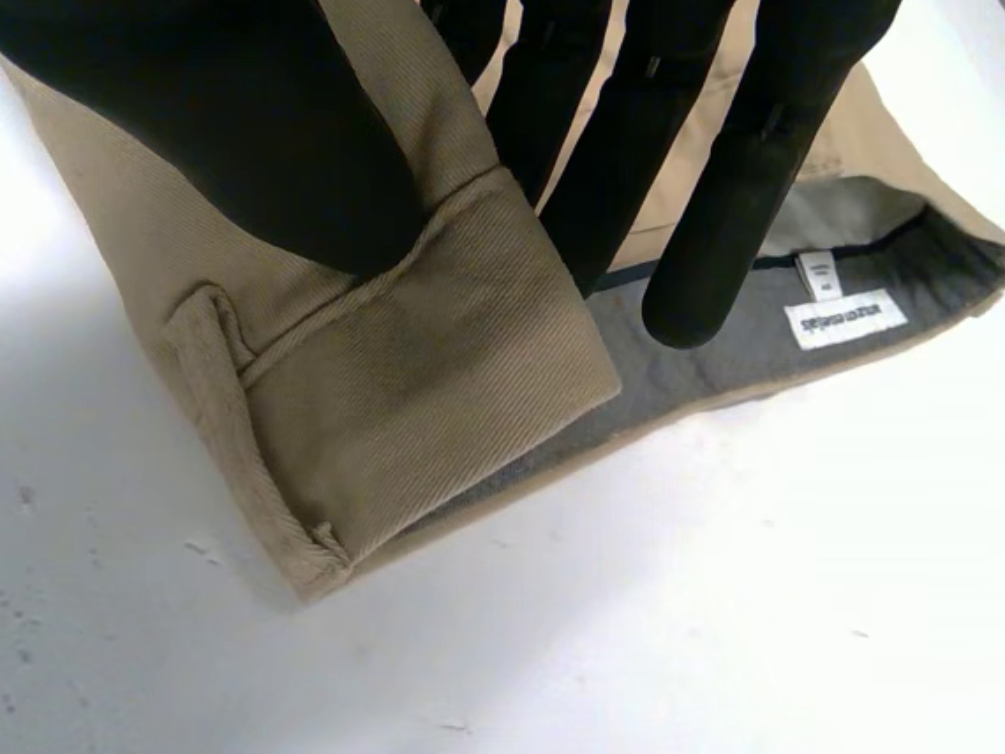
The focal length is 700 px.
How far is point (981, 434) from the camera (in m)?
0.292
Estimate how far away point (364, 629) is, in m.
0.143
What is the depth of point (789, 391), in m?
0.240
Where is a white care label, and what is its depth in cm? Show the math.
Position in the image: (840, 321)
Opposite edges: (842, 298), (851, 341)
Apparent size = sqrt((851 - 842)**2 + (341 - 298)**2) = 44 px
Real size ~ 1.7 cm
Depth = focal length * real size / apparent size = 700 * 1.7 / 44 = 27.0 cm
